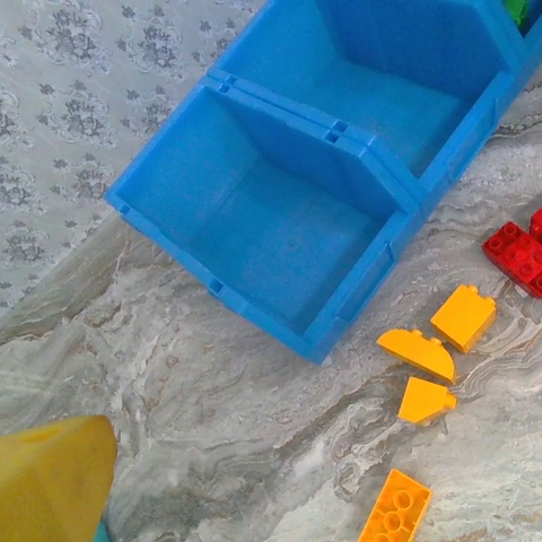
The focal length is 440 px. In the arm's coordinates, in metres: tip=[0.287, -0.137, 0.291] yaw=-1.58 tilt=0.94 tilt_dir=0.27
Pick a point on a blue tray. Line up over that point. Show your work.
Blue tray: at (288, 183)
Where the gripper would land: (465, 469)
Offset right in the picture ≈ -0.148 m
Offset up in the picture ≈ 0.283 m
Picture right, in the arm's axes = (cos(yaw), sin(yaw)) = (cos(-1.58), sin(-1.58)) = (-0.009, -1.000)
Picture up, in the arm's axes = (-sin(yaw), cos(yaw)) = (1.000, -0.009)
Move = offset right * picture right + offset up * picture up = -0.148 * (-0.009, -1.000) + 0.283 * (1.000, -0.009) = (0.284, 0.145) m
Target = tip + move = (0.287, -0.137) + (0.284, 0.145) = (0.571, 0.008) m
Distance to move = sqrt(0.284^2 + 0.145^2) = 0.319 m
Lined up to begin with (within 0.02 m)? 0.319 >= 0.02, so no
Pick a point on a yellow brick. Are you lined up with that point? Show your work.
Yellow brick: at (465, 315)
Where the gripper would land: (465, 469)
Offset right in the picture ≈ 0.016 m
Offset up in the picture ≈ 0.106 m
Picture right, in the arm's axes = (cos(yaw), sin(yaw)) = (cos(-1.58), sin(-1.58)) = (-0.009, -1.000)
Picture up, in the arm's axes = (-sin(yaw), cos(yaw)) = (1.000, -0.009)
Move = offset right * picture right + offset up * picture up = 0.016 * (-0.009, -1.000) + 0.106 * (1.000, -0.009) = (0.106, -0.017) m
Target = tip + move = (0.287, -0.137) + (0.106, -0.017) = (0.393, -0.154) m
Distance to move = sqrt(0.106^2 + (-0.017)^2) = 0.107 m
Lined up (within 0.02 m)? 0.107 >= 0.02, so no
